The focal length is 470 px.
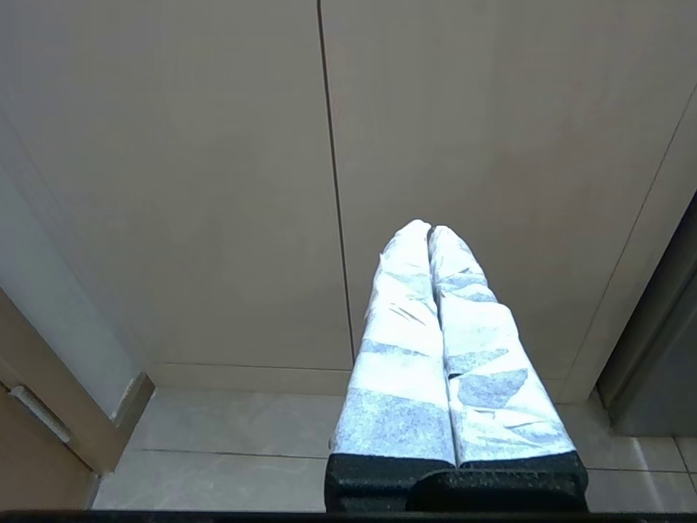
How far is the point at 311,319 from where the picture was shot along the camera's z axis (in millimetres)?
1096

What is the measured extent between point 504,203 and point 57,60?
2.443 ft

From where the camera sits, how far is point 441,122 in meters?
0.723

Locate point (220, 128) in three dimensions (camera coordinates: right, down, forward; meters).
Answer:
(-0.209, -0.219, 0.800)

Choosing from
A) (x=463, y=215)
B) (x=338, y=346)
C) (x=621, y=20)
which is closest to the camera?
(x=621, y=20)

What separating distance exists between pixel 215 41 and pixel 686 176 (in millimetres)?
756

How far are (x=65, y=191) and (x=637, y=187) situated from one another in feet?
3.370

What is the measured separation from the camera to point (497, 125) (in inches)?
27.98

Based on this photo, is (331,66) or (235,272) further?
(235,272)

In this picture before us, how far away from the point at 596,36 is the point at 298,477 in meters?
1.057

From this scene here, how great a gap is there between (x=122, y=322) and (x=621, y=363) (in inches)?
46.06

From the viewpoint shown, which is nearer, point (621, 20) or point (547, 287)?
point (621, 20)

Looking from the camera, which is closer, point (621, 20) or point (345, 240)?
point (621, 20)

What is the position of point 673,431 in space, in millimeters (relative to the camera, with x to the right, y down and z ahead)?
(720, 378, 977)

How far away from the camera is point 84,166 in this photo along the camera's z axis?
2.925ft

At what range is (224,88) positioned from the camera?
29.60 inches

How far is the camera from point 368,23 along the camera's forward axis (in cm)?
65.1

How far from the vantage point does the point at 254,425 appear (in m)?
1.231

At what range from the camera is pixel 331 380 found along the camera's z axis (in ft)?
4.107

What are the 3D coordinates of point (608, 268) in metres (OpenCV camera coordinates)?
(0.489, 0.013, 0.849)

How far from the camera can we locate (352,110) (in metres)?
0.740

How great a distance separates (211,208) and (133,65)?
269 mm

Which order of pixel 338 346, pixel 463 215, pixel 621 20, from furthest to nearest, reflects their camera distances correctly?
pixel 338 346 → pixel 463 215 → pixel 621 20
